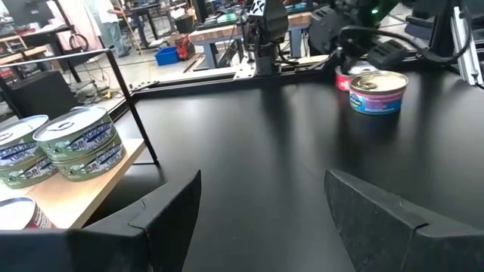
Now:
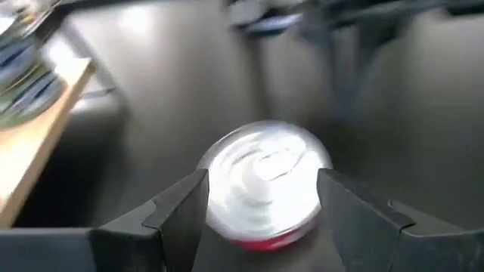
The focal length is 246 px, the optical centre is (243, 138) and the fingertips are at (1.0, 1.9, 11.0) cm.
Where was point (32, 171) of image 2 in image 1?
[86, 215]
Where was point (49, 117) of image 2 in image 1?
[107, 177]
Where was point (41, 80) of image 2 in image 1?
[110, 151]
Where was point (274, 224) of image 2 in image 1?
out of view
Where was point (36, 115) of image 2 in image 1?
[99, 175]
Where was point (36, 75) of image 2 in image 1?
[107, 147]
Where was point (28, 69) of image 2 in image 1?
[104, 143]
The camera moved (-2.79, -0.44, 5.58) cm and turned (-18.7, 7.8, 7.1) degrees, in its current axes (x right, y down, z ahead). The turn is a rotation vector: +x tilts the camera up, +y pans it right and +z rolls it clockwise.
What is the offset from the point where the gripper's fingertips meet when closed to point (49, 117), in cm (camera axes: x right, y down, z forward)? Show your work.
Match in image 1: (107, 177)
Lens distortion: small, but the parallax is too slight for a reliable depth
Depth ≈ 22.8 cm
Right of the camera ≈ -18.2 cm
Down from the camera ≈ -2.0 cm
From the fingertips = (right, down, depth) - fingertips = (-18.2, -2.0, 22.8) - (1.0, 1.9, 11.0) = (-19.2, -3.9, 11.8) cm
Between the fingers? no
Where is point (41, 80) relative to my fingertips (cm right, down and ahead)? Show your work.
Match in image 1: (110, 151)
Lens distortion: small
With the camera's turn undone = (110, 151) rotated by (18.7, -7.8, -7.1) degrees = (56, 88)
Parallax in x = 56 - 41 = 15 px
Pixels from centre = 56 - 243 = -187 px
Depth = (focal length × move right - pixels from centre × move ahead) / parallax = (246 × (-2.79) - (-187) × 5.58) / 15 = (-686.34 - (-1043.46)) / 15 = 357.12 / 15 = 23.8 cm
Right of the camera ≈ -19.8 cm
Down from the camera ≈ -5.7 cm
From the fingertips = (right, down, depth) - fingertips = (-19.8, -5.7, 23.8) - (1.0, 1.9, 11.0) = (-20.8, -7.6, 12.8) cm
Between the fingers? no
